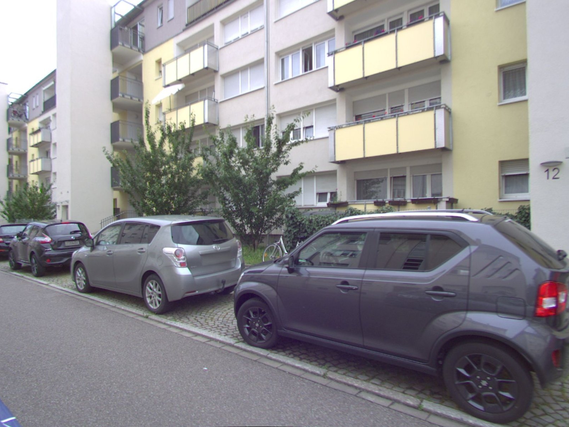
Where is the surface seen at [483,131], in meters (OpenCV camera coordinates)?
(5.94, -2.39, 11.07)

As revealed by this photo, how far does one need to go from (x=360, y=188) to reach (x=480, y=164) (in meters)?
4.56

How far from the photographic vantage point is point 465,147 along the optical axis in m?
11.4

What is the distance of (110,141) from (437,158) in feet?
63.0

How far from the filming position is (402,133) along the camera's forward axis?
1173cm

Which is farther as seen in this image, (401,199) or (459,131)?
(401,199)

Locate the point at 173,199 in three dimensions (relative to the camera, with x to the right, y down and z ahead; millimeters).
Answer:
(-5569, -672, 17393)

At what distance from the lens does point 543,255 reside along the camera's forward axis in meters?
2.82

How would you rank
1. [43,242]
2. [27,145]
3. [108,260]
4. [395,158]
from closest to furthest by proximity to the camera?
[108,260], [43,242], [395,158], [27,145]

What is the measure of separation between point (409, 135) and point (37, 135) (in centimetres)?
3576

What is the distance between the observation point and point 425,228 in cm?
327

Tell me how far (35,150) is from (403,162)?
3839 centimetres

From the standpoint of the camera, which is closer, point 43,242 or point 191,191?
point 43,242

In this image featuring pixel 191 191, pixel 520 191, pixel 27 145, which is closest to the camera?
pixel 520 191

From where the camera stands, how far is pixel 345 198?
13.8 metres

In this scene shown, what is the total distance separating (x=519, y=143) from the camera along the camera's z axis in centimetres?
1055

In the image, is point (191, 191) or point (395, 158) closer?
point (395, 158)

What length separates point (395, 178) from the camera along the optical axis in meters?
13.6

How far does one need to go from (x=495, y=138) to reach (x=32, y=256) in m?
13.8

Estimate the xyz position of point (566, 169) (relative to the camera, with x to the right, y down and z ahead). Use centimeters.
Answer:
(501, -77, 669)

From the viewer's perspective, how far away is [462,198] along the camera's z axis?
11.4m

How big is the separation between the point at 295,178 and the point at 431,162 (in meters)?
4.75

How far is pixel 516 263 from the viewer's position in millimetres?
2816
